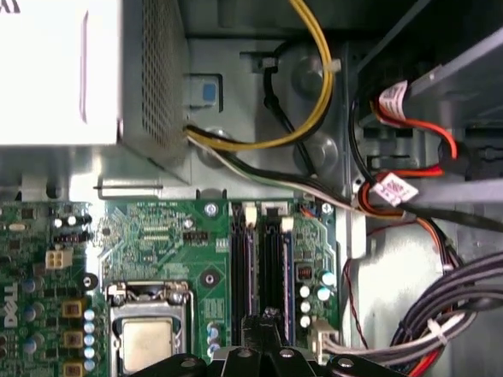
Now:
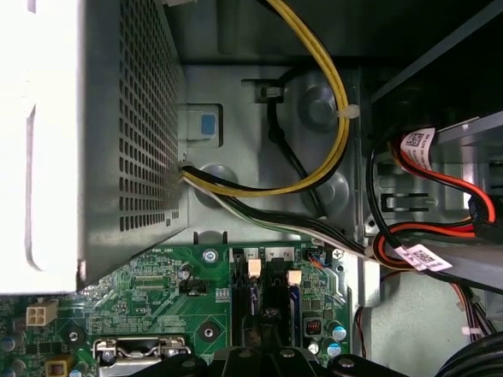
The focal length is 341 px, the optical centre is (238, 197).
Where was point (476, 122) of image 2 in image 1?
[440, 71]
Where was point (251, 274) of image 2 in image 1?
[248, 222]
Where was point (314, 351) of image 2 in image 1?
[305, 294]
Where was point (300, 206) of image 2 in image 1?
[294, 167]
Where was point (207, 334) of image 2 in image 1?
[208, 281]
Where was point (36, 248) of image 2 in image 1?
[88, 109]
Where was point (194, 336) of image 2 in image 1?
[196, 282]
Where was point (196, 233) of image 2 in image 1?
[198, 190]
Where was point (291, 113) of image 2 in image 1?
[285, 83]
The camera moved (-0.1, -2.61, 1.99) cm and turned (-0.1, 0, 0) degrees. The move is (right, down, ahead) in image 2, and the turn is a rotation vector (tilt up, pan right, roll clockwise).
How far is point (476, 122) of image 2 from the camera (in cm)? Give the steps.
Match in image 1: (440, 71)
Lens distortion: small
With the camera's turn undone = (440, 71) rotated by (0.1, 0, 0) degrees = (440, 70)
Disparity in y = 70 - 122 = -52 px
Pixels from centre = 70 - 197 = -127 px
Depth = (focal length * move down - pixels from centre * move ahead) / disparity = (341 * (-2.61) - (-127) * 1.99) / (-52) = (-890.01 - (-252.73)) / (-52) = -637.28 / (-52) = 12.3 cm
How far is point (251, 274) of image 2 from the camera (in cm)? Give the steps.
Match in image 1: (248, 222)
Lens distortion: small
With the camera's turn undone = (248, 222) rotated by (0.1, 0, 0) degrees = (248, 221)
Disparity in y = 221 - 274 = -53 px
Pixels from centre = 221 - 197 = 24 px
Depth = (focal length * move down - pixels from centre * move ahead) / disparity = (341 * (-2.61) - 24 * 1.99) / (-53) = (-890.01 - 47.76) / (-53) = -937.77 / (-53) = 17.7 cm
